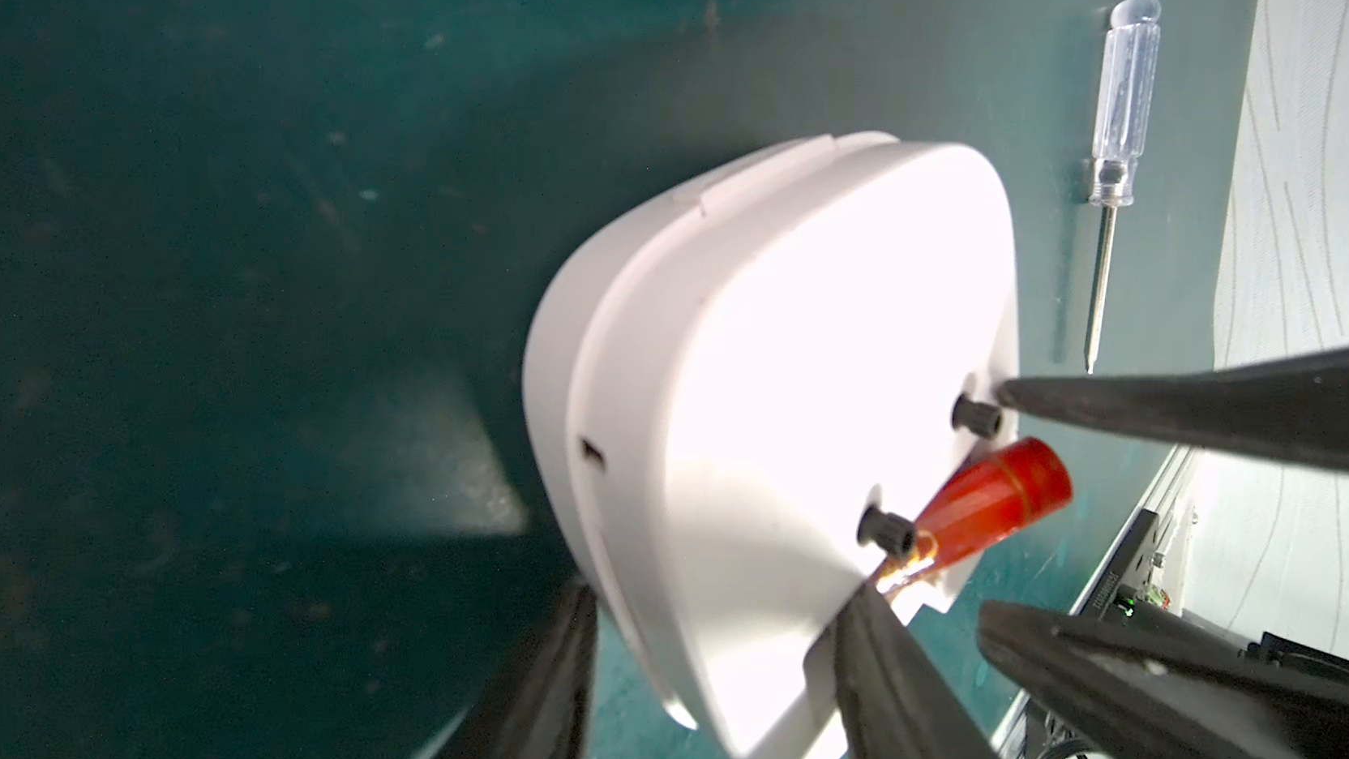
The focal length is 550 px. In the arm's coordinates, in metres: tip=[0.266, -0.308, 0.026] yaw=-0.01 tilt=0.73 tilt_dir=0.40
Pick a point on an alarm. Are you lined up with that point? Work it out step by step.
Alarm: at (788, 356)
Where the gripper would land, going straight down: (718, 615)
Offset right in the image ≈ -0.001 m
Offset up in the image ≈ 0.047 m
Image right, in the arm's axes = (cos(yaw), sin(yaw)) = (cos(-0.01), sin(-0.01)) = (1.000, -0.010)
Image up, in the arm's axes = (-sin(yaw), cos(yaw)) = (0.010, 1.000)
Move = offset right × image right + offset up × image up = -0.001 × (1.000, -0.010) + 0.047 × (0.010, 1.000) = (-0.001, 0.047) m
Target = tip + move = (0.266, -0.308) + (-0.001, 0.047) = (0.265, -0.261) m
Length of the move = √((-0.001)² + 0.047²) = 0.047 m
Lined up (within 0.02 m)? 0.047 ≥ 0.02, so no
